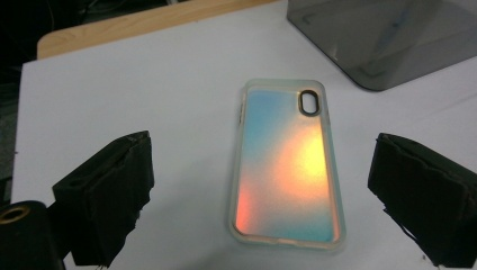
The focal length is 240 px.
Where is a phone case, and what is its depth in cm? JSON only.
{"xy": [285, 169], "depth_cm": 18.6}
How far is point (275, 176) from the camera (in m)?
0.183
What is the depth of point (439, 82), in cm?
23.9
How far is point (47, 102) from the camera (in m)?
0.231
